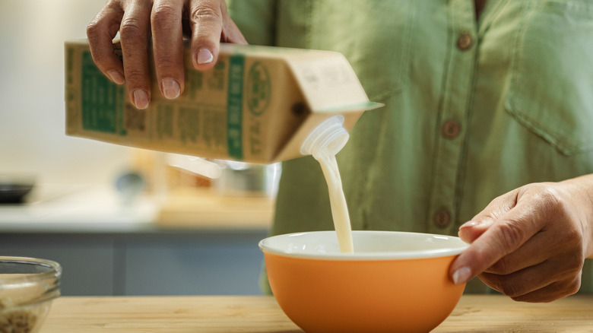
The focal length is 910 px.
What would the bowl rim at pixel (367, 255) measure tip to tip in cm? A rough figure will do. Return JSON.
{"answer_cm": 14}

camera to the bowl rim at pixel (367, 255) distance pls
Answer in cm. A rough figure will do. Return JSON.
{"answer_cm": 62}

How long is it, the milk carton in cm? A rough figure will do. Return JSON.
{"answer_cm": 23}

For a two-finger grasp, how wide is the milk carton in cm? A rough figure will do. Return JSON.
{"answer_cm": 8}

